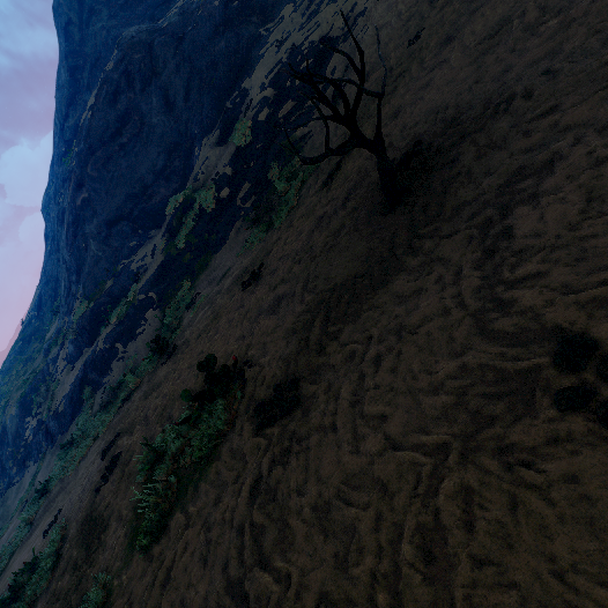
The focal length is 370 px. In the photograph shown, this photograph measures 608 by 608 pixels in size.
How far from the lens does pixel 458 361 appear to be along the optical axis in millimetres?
2441

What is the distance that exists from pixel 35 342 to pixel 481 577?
136 ft

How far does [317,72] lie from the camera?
40.3 feet

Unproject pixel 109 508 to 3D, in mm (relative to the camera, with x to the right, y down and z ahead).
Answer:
(-3552, 3728, 6528)

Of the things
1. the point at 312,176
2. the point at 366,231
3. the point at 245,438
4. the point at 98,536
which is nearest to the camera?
the point at 245,438

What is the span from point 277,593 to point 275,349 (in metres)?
2.88

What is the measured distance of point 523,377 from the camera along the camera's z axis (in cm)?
206

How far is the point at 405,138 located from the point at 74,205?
2369 centimetres

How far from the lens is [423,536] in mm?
1910

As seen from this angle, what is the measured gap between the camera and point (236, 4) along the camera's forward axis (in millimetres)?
17040

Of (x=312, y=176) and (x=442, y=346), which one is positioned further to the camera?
(x=312, y=176)

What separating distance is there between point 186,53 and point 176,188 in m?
6.59

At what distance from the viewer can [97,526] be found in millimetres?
6441

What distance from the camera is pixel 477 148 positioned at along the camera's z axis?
4.00 meters

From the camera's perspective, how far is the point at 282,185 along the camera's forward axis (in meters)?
11.1

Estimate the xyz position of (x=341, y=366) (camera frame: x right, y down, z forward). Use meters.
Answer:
(0.36, 0.60, 3.49)

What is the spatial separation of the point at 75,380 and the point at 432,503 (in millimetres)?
20582

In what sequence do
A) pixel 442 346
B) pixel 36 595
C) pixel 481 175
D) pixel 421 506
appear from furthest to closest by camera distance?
1. pixel 36 595
2. pixel 481 175
3. pixel 442 346
4. pixel 421 506

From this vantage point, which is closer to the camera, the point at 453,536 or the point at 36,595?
the point at 453,536

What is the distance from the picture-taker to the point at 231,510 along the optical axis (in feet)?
11.3

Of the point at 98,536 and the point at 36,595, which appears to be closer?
the point at 98,536

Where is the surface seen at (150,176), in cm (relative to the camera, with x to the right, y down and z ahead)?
(-871, -721, 2134)

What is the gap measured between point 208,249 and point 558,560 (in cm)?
1406
